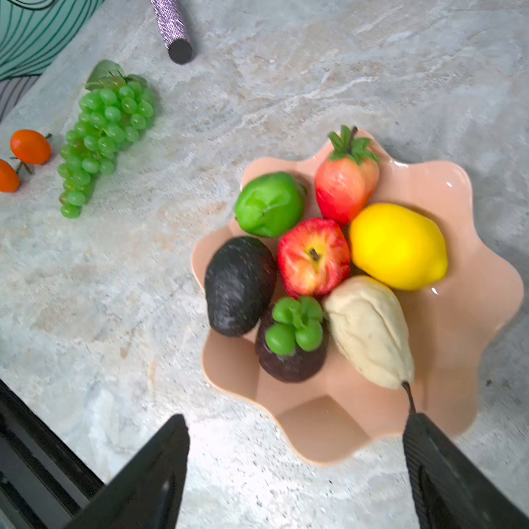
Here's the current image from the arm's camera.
To reach the yellow fruit at pixel (399, 252), the hand has to go right.
Compared with the fingertips, the apple at pixel (314, 254) sits off to the side by 1.8 cm to the right.
For the fingers to line up with the fruit bowl at pixel (334, 412), the hand should shift 3.2 cm to the right.
The axial distance from the jaws to the fruit bowl at pixel (334, 412) is 9.2 cm.
In the pointing direction, the distance still to close between the jaws and the yellow fruit at pixel (399, 252) is 14.3 cm.
